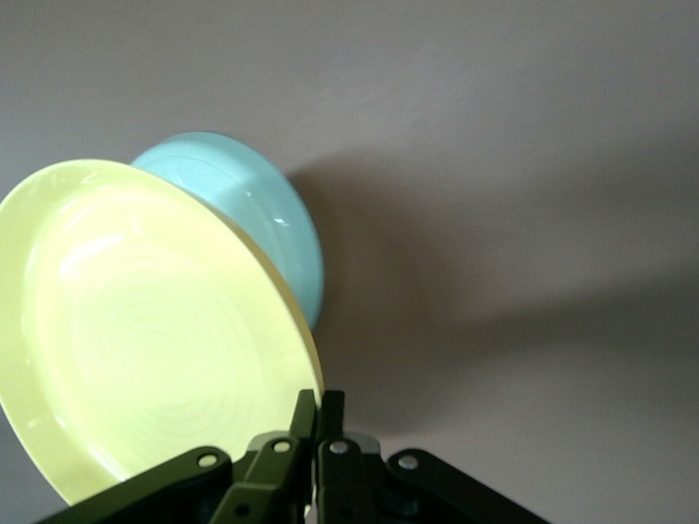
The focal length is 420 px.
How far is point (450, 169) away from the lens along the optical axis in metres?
0.235

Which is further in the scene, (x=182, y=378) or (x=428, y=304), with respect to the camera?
(x=428, y=304)

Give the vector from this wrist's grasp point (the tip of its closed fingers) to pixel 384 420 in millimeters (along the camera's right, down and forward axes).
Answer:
(33, 49, 128)

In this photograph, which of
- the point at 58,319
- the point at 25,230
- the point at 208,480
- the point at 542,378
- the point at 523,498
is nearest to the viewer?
the point at 208,480

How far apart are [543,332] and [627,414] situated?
0.064 metres

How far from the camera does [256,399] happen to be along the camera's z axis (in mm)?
182

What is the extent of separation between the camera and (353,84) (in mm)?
243

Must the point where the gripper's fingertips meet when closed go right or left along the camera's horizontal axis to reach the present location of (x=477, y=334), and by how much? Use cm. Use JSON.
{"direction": "right", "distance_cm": 8.6}

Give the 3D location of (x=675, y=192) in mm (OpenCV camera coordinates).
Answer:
(154, -34, 200)

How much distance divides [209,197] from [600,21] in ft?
0.766

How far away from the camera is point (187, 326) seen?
0.611ft

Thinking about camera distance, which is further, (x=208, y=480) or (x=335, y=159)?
(x=335, y=159)

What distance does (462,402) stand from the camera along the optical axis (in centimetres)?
26.8

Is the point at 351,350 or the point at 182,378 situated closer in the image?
the point at 182,378

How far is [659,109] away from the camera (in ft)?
0.638

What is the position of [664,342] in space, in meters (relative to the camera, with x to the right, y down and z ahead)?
(0.162, 0.041, 0.217)

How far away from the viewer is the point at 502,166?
22.5 cm

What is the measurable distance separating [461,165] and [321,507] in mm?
191

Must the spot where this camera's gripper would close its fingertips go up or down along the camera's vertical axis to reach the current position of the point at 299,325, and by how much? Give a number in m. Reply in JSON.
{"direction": "up", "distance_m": 0.038}

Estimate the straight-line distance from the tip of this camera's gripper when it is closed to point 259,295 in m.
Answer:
0.054

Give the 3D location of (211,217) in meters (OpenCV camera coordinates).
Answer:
(-0.051, -0.017, 0.152)

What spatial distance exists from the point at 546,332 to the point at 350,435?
15.3 cm

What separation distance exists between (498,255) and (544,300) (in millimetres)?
35

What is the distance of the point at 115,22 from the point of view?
29.3 cm

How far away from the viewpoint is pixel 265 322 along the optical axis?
17.0 centimetres

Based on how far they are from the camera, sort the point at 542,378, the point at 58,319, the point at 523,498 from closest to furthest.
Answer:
the point at 58,319, the point at 542,378, the point at 523,498

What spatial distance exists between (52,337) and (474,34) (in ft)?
0.874
